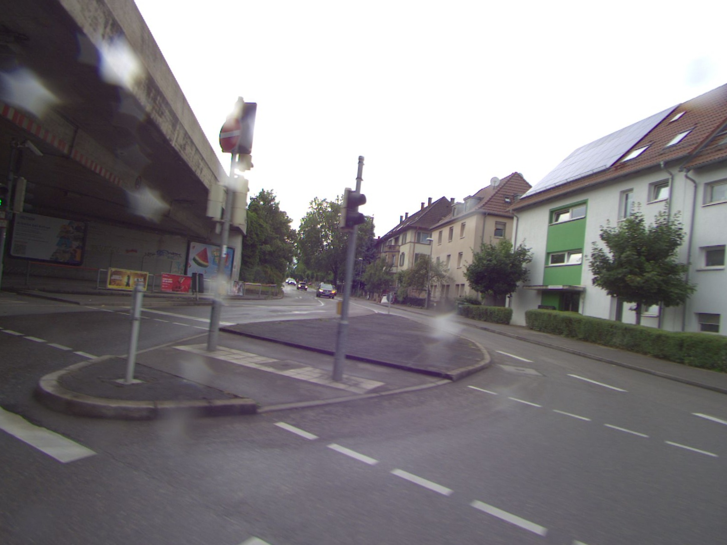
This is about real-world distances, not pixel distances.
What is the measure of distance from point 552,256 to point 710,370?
608 inches

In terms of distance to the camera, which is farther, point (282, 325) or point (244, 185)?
point (282, 325)

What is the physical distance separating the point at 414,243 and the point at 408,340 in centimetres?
5005

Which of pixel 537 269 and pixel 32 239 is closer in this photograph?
pixel 32 239

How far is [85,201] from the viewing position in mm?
22020

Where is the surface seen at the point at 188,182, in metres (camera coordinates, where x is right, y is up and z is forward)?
(-7.58, 3.75, 19.45)

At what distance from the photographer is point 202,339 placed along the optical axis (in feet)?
28.7

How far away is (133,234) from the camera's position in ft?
101

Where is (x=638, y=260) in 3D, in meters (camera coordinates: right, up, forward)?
(11.77, 0.50, 19.35)

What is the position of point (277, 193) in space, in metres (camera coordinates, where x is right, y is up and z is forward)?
(-9.12, 8.09, 47.77)

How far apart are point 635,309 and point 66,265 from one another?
3262cm

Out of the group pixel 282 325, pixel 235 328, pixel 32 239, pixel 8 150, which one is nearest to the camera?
pixel 235 328

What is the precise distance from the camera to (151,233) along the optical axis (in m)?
31.4

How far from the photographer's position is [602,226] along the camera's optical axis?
2547 centimetres

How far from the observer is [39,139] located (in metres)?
11.4

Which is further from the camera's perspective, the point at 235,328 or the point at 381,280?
the point at 381,280

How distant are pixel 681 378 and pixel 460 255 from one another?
1269 inches

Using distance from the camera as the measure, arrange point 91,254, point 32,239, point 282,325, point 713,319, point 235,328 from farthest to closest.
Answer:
point 91,254
point 32,239
point 713,319
point 282,325
point 235,328

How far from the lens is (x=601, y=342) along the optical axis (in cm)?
1957

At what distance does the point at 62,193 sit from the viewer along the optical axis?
66.9 feet

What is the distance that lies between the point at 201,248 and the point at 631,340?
28369mm

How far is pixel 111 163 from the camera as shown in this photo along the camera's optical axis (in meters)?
15.6

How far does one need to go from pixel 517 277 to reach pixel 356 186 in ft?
84.0
